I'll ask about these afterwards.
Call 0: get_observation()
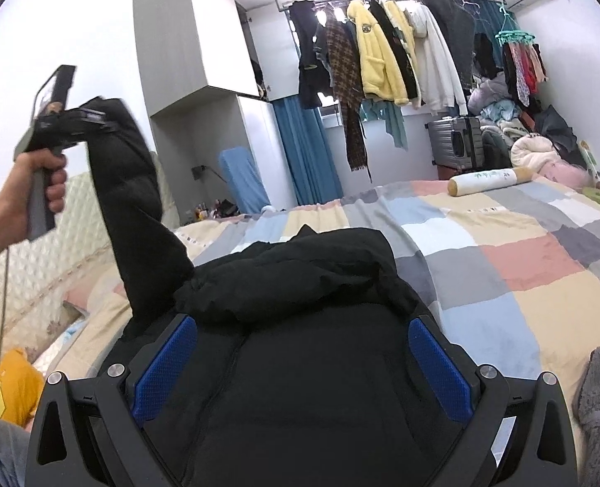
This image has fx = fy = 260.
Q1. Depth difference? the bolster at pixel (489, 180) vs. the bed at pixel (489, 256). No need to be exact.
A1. 292 millimeters

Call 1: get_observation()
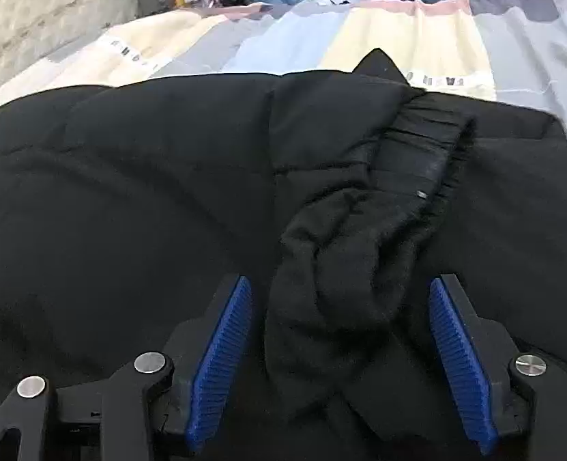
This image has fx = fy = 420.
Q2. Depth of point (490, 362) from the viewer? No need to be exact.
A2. 72 millimeters

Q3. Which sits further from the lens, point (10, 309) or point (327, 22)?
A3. point (327, 22)

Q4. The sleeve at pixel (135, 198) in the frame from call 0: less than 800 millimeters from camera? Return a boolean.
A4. true

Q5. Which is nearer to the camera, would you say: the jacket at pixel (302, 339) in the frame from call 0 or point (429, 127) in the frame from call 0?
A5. the jacket at pixel (302, 339) in the frame from call 0

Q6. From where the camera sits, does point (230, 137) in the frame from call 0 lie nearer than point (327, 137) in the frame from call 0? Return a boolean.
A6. true

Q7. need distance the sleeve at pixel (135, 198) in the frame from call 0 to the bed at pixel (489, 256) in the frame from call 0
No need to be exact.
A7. 654 millimeters

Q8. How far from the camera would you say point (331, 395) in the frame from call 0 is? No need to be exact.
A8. 232 millimeters

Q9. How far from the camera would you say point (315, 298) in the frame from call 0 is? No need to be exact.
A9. 354 millimeters

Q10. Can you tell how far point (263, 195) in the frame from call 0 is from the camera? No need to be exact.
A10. 1549 millimeters

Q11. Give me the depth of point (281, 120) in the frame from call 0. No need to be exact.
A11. 2077 millimeters

